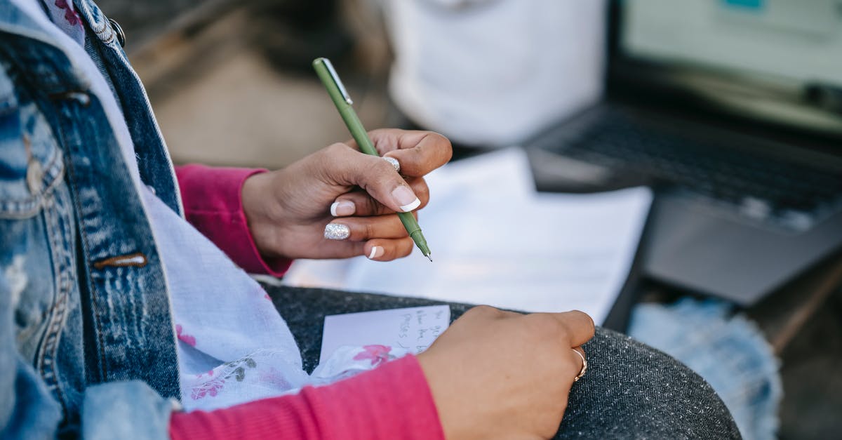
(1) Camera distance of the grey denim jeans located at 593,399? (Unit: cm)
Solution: The camera is 56.3 cm from the grey denim jeans located at 593,399.
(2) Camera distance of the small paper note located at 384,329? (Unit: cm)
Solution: The camera is 62.5 cm from the small paper note located at 384,329.
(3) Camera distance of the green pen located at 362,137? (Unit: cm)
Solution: The camera is 65.0 cm from the green pen located at 362,137.
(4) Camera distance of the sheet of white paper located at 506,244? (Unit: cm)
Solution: The camera is 90.9 cm from the sheet of white paper located at 506,244.
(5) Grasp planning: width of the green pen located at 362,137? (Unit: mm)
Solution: Just about 8 mm.
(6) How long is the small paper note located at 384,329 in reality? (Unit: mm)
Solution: Around 71 mm, longest side.
